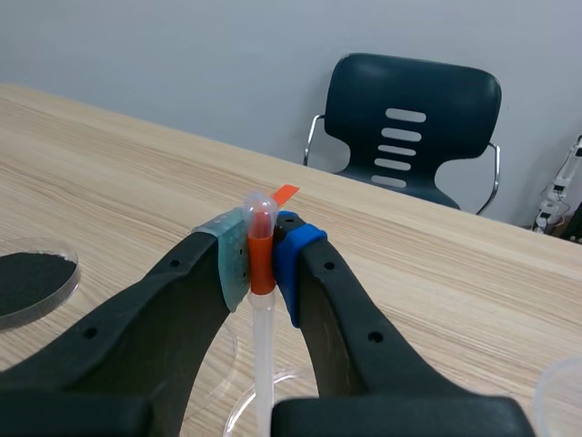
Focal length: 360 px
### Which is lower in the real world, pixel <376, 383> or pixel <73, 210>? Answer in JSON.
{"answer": "pixel <73, 210>"}

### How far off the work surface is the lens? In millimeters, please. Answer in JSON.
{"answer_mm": 203}

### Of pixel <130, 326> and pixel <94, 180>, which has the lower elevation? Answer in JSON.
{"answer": "pixel <94, 180>"}

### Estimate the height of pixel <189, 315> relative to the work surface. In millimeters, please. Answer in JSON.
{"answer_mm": 135}

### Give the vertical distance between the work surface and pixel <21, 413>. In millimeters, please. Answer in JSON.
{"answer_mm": 155}

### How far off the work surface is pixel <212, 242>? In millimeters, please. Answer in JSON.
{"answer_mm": 145}

